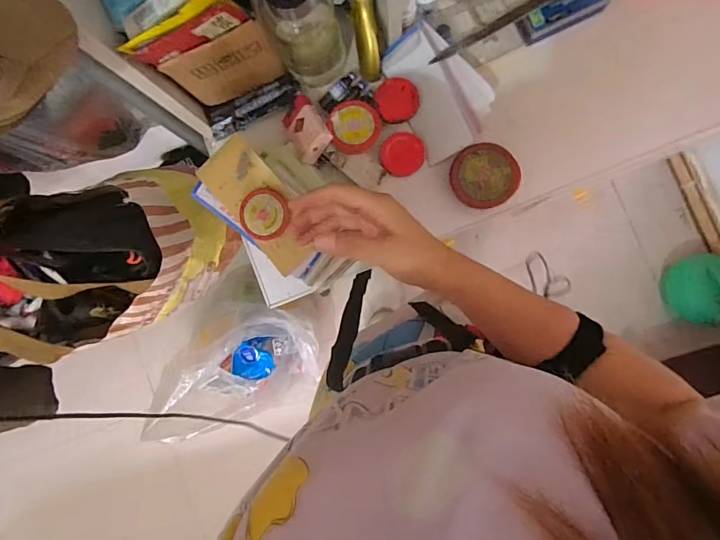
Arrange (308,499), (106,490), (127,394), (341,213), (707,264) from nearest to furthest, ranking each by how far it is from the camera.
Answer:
(308,499), (341,213), (106,490), (707,264), (127,394)

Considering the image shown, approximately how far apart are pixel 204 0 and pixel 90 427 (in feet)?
2.978

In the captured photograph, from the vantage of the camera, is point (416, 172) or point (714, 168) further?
point (714, 168)

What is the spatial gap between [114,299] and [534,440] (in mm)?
583

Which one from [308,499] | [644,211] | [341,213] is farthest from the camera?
[644,211]

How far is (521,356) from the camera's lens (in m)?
0.374

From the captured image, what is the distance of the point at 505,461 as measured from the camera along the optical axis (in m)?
0.206

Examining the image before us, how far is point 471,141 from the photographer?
603 millimetres

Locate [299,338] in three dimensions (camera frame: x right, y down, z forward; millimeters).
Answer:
(-169, 189, 1227)

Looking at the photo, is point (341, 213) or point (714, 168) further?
point (714, 168)

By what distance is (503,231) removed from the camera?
1347 mm

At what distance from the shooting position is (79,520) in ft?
3.040

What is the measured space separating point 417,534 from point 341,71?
0.625 m

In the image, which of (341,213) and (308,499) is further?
(341,213)

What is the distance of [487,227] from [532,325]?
1043 millimetres

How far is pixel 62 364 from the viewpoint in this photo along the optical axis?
1.257m

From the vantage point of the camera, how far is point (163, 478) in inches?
43.18

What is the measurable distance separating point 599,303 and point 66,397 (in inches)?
61.37

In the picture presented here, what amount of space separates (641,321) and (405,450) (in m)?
1.347

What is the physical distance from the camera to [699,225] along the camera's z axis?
1267 mm

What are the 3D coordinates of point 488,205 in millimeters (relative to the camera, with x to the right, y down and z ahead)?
(169, -86, 607)

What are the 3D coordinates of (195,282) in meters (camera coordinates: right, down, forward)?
(-0.269, 0.020, 0.719)

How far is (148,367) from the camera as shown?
4.831 ft
